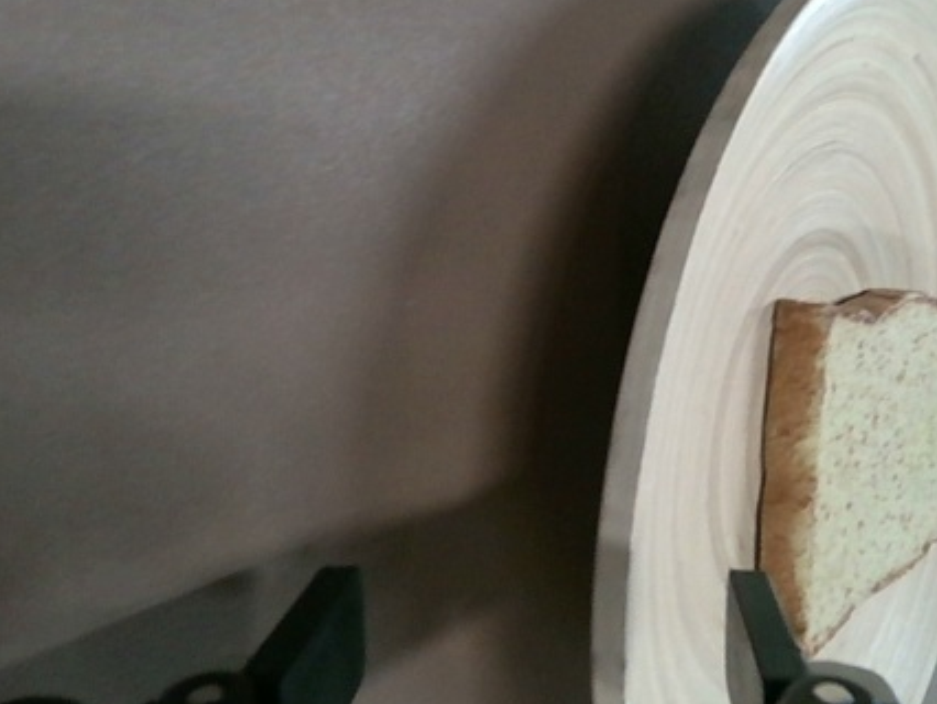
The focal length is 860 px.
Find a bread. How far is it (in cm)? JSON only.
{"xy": [876, 441], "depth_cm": 30.7}
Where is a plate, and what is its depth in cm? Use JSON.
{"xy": [854, 199], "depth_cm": 30.5}
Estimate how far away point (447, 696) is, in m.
0.197
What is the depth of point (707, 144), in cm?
17.5
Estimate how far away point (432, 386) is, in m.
0.180
